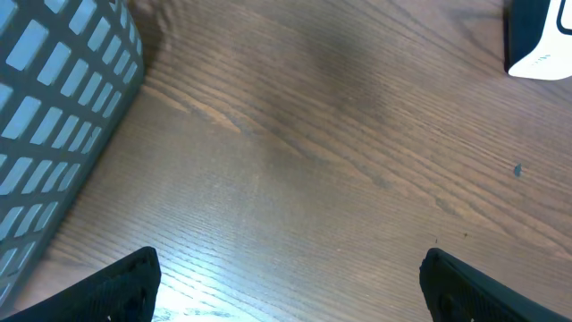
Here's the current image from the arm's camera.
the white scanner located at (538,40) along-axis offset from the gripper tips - 11.1 inches
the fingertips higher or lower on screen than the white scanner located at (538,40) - Lower
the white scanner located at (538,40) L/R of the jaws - Right
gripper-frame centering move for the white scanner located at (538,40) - Right 11.1 inches / up 2.1 inches
